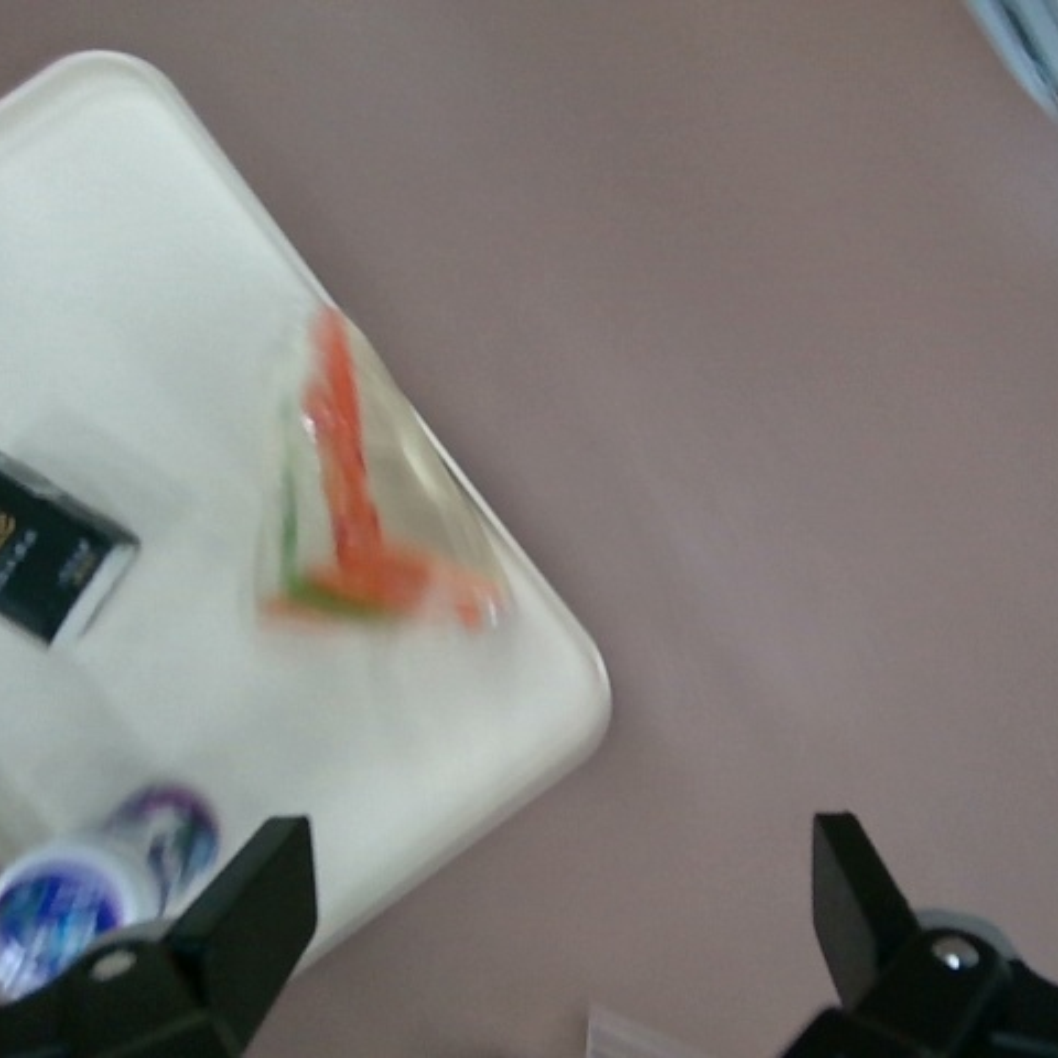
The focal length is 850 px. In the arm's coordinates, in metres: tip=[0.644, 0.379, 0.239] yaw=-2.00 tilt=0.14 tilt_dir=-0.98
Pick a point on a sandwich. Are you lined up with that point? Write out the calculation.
Sandwich: at (360, 494)
Going straight down, the gripper lands at: (569, 639)
Gap right in the image ≈ -0.093 m
Gap up in the image ≈ 0.069 m
Image right, in the arm's axes = (cos(yaw), sin(yaw)) = (cos(-2.00), sin(-2.00)) = (-0.416, -0.909)
Image up, in the arm's axes = (-sin(yaw), cos(yaw)) = (0.909, -0.416)
Move = gap right × image right + gap up × image up = -0.093 × (-0.416, -0.909) + 0.069 × (0.909, -0.416) = (0.101, 0.056) m
Target = tip + move = (0.644, 0.379) + (0.101, 0.056) = (0.745, 0.435) m
Length of the move = √(0.101² + 0.056²) = 0.115 m
Lined up (within 0.02 m)? 0.115 ≥ 0.02, so no
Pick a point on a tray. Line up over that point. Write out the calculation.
Tray: at (87, 289)
Going straight down, the gripper lands at: (569, 639)
Gap right in the image ≈ -0.217 m
Gap up in the image ≈ 0.166 m
Image right, in the arm's axes = (cos(yaw), sin(yaw)) = (cos(-2.00), sin(-2.00)) = (-0.416, -0.909)
Image up, in the arm's axes = (-sin(yaw), cos(yaw)) = (0.909, -0.416)
Move = gap right × image right + gap up × image up = -0.217 × (-0.416, -0.909) + 0.166 × (0.909, -0.416) = (0.241, 0.128) m
Target = tip + move = (0.644, 0.379) + (0.241, 0.128) = (0.885, 0.507) m
Length of the move = √(0.241² + 0.128²) = 0.273 m
Lined up before moving (within 0.02 m)? 0.273 ≥ 0.02, so no
